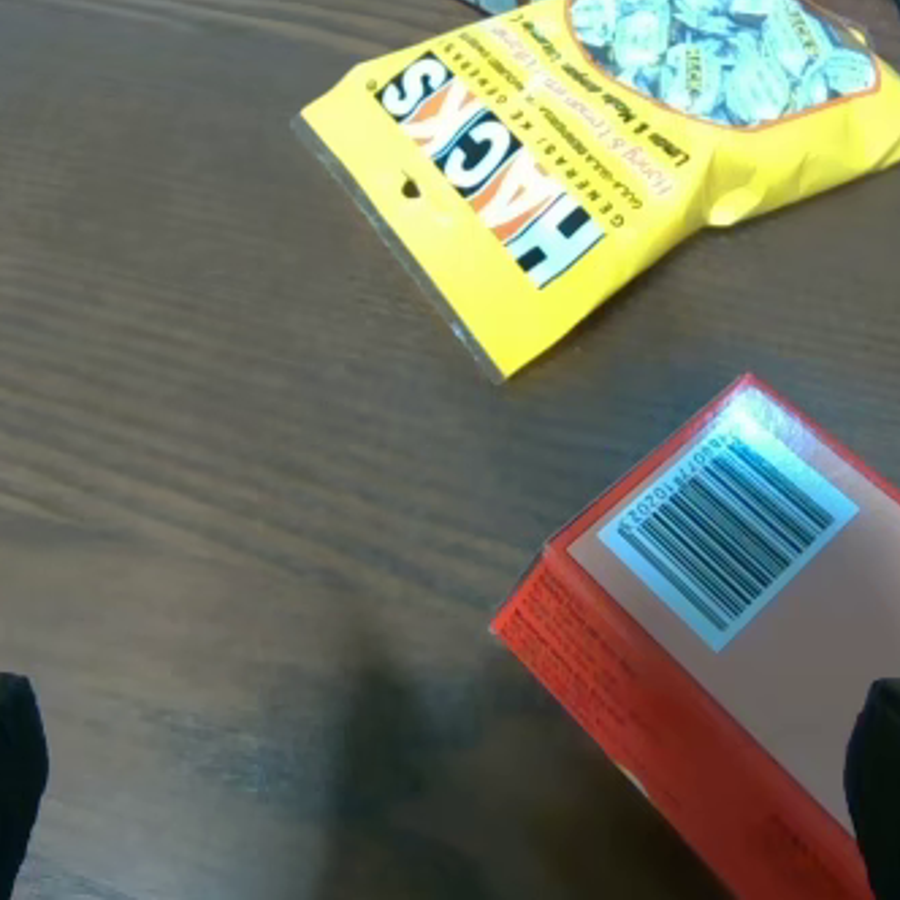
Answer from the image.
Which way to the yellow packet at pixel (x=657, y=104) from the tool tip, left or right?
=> right
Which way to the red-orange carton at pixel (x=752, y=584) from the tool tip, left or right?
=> right
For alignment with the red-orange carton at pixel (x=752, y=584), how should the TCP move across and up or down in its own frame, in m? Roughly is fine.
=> right: 0.06 m and down: 0.02 m
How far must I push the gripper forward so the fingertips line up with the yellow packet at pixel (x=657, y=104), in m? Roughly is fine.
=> approx. 0.18 m
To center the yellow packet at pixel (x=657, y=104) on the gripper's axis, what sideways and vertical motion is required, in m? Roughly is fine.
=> right: 0.06 m and up: 0.04 m
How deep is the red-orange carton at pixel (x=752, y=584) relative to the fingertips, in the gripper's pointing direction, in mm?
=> approx. 55 mm
